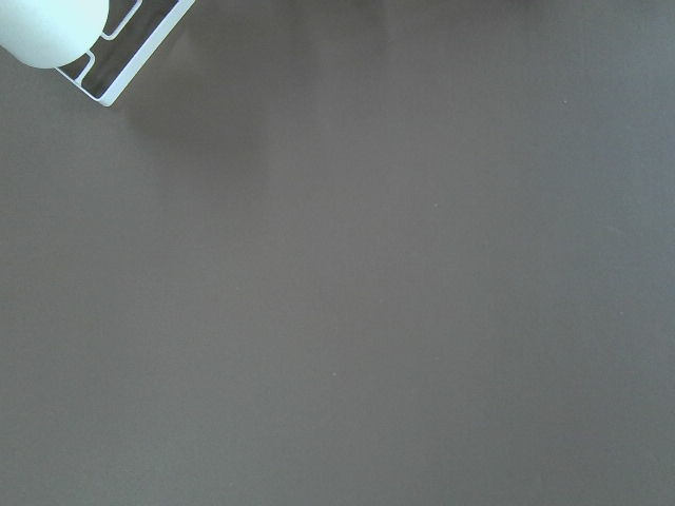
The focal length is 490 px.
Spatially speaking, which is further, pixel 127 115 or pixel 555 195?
pixel 127 115

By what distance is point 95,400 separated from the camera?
1.217ft

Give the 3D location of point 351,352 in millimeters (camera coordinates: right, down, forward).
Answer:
(10, 71, 360)

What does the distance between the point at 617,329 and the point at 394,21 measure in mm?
279

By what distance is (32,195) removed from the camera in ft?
1.252

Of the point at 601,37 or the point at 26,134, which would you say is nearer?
the point at 601,37

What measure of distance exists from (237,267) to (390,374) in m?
0.138

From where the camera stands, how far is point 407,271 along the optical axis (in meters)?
0.361

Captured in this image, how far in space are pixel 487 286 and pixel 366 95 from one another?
168 millimetres

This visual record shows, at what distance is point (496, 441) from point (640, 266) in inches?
6.41

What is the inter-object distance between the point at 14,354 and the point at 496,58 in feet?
1.410

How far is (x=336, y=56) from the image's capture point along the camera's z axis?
14.63 inches

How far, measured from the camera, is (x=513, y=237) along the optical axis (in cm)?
35.7

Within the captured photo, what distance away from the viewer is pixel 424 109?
366 mm

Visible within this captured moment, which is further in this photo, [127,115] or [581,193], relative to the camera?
[127,115]

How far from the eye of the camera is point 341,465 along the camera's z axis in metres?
0.357

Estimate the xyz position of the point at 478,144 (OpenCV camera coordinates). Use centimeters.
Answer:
(10.3, -8.2, 36.2)

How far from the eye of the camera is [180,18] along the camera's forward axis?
380 millimetres

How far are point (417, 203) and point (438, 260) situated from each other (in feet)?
0.147

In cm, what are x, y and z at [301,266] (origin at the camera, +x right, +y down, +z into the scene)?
(-2.8, 0.8, 36.6)

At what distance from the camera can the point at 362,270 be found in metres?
0.363
